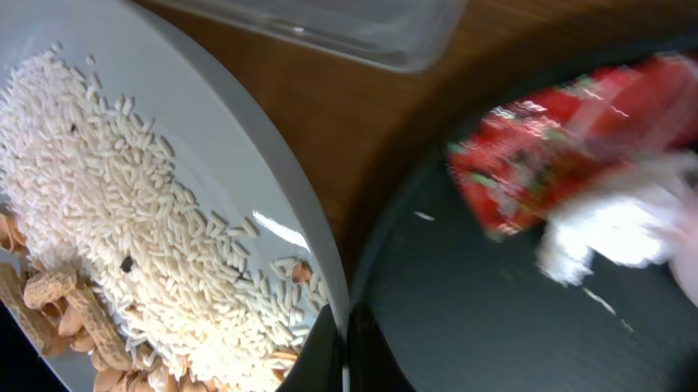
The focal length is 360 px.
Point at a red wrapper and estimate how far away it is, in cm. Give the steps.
Location: (556, 137)
Edge pixels: (557, 87), (601, 173)
Apparent size = √((601 - 557)² + (173 - 87)²) = 97 px
Real size ≈ 5.0 cm
Distance from the camera = focal length × real size / apparent size = 360 × 5.0 / 97 = 18.6 cm
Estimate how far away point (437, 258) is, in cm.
21.7
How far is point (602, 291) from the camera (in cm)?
19.9
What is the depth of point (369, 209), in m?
0.226
